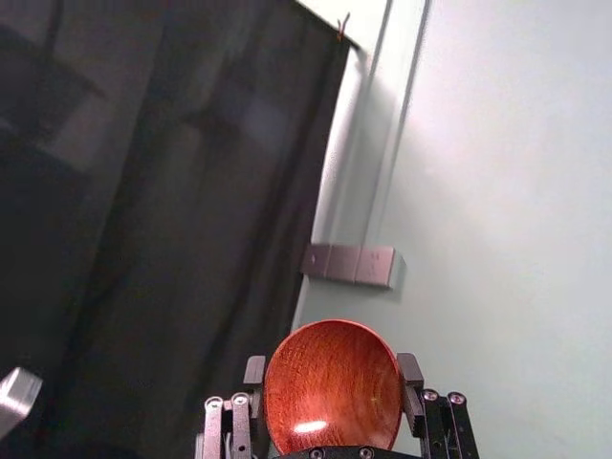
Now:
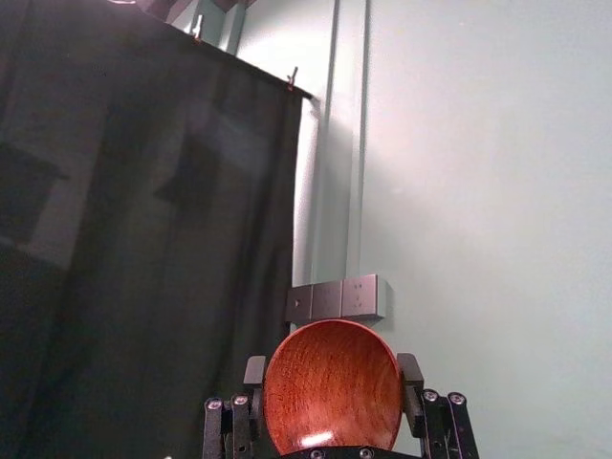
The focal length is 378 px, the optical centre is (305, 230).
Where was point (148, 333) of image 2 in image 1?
[177, 267]
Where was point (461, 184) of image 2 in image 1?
[493, 179]
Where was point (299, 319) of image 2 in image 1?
[314, 273]
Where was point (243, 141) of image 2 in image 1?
[285, 89]
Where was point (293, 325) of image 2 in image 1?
[306, 278]
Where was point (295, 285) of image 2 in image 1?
[314, 240]
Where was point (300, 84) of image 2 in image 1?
[350, 33]
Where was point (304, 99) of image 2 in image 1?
[351, 50]
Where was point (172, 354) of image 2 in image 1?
[196, 288]
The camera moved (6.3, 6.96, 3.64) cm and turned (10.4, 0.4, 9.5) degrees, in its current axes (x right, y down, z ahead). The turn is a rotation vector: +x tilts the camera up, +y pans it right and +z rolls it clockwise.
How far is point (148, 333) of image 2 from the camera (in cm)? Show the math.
Match in image 1: (177, 267)
Lens distortion: small
Without the rotation = (177, 267) rotated by (-10.4, -0.4, -9.5) degrees = (183, 360)
Shift in x = 183 - 148 = 35 px
Pixels from centre = 183 - 305 = -122 px
Depth = (focal length * move right - pixels from centre * move ahead) / shift = (378 * 6.3 - (-122) * 3.64) / 35 = (2381.4 - (-444.08)) / 35 = 2825.48 / 35 = 80.7 cm
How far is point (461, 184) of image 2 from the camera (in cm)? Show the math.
Match in image 1: (493, 179)
Lens distortion: small
Without the rotation = (493, 179) rotated by (-10.4, -0.4, -9.5) degrees = (482, 218)
Shift in y = 218 - 184 = 34 px
Pixels from centre = 218 - 230 = -12 px
Depth = (focal length * move down - pixels from centre * move ahead) / shift = (378 * 6.96 - (-12) * 3.64) / 34 = (2630.88 - (-43.68)) / 34 = 2674.56 / 34 = 78.7 cm
